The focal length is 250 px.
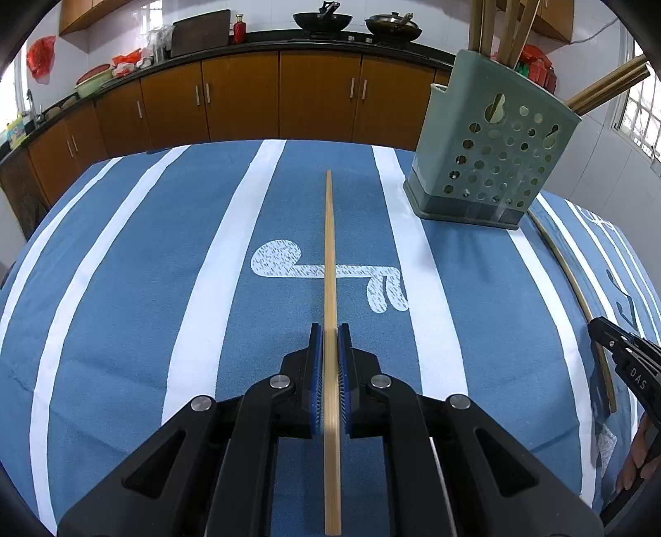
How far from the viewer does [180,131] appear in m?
1.05

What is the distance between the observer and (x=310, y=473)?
8.6cm

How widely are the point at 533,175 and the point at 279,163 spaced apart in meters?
0.25

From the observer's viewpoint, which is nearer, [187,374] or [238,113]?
[187,374]

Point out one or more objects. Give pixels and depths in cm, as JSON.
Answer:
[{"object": "chopstick", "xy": [329, 248], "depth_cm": 16.4}]

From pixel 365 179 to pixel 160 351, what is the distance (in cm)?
22.0

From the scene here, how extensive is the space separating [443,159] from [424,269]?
0.272 ft

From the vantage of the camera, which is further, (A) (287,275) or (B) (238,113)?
(B) (238,113)

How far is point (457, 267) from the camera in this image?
0.17 m

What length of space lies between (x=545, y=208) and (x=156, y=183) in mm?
497

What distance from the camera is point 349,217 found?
7.67 inches

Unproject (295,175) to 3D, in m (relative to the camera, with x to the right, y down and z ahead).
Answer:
(-0.033, -0.088, 0.229)

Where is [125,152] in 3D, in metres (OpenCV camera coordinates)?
(-1.228, -0.699, 1.045)

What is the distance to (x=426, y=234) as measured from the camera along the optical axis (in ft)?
0.63

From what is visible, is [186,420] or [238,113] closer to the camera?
[186,420]

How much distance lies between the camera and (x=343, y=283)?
154 millimetres

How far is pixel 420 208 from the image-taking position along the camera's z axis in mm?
204

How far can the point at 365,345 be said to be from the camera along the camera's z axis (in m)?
0.13
